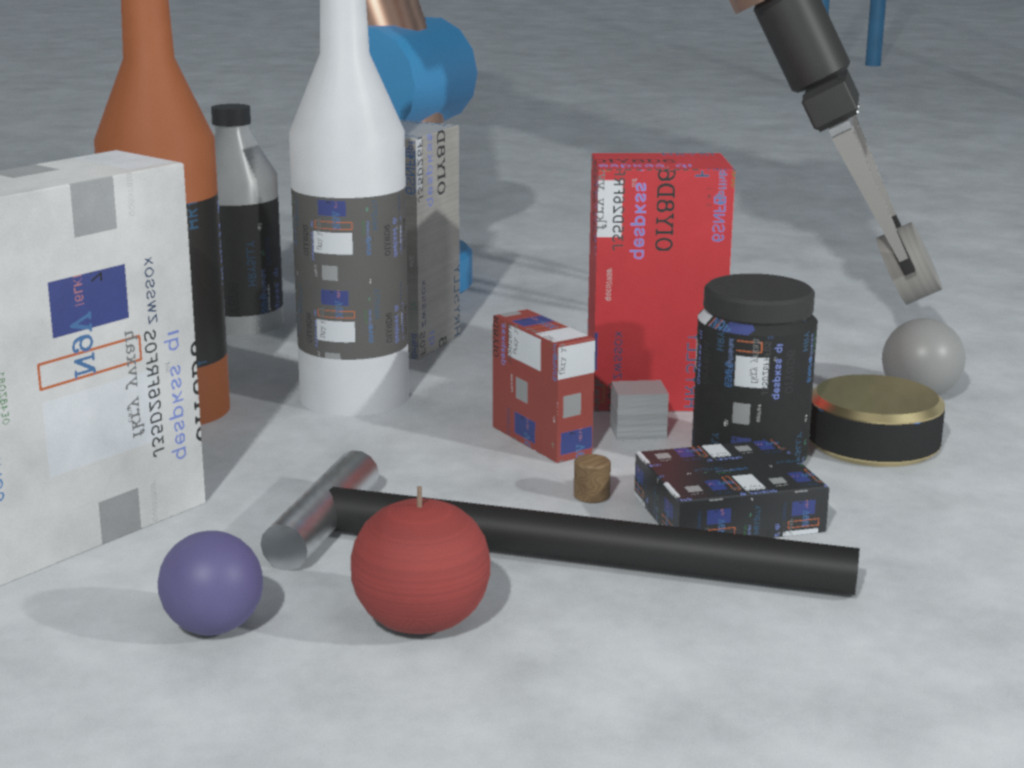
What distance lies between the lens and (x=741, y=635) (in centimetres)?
75.2

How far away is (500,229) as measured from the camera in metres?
1.549

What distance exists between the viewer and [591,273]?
1052mm

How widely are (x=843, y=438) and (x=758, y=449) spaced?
0.259ft

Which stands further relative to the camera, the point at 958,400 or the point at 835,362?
the point at 835,362

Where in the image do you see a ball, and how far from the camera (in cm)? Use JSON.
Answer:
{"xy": [925, 354], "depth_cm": 104.5}

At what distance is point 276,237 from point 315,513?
0.429 metres

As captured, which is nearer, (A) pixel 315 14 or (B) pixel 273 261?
(B) pixel 273 261

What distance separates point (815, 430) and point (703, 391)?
0.090 meters

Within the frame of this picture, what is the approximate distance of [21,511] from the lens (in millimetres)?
797

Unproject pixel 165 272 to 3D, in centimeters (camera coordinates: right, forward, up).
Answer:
(-18.9, 83.9, 6.1)

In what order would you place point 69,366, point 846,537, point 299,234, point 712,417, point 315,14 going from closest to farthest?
point 69,366
point 846,537
point 712,417
point 299,234
point 315,14

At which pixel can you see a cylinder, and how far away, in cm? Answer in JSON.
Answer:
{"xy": [592, 478], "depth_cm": 89.6}

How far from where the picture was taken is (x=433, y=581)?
0.718 meters

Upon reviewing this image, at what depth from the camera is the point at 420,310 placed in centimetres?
114.2

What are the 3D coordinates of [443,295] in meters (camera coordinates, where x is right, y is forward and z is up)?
(-0.052, 1.173, 0.068)

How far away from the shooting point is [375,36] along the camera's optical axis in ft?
4.040

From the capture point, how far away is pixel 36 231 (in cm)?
76.8

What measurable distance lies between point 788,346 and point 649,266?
0.459 ft
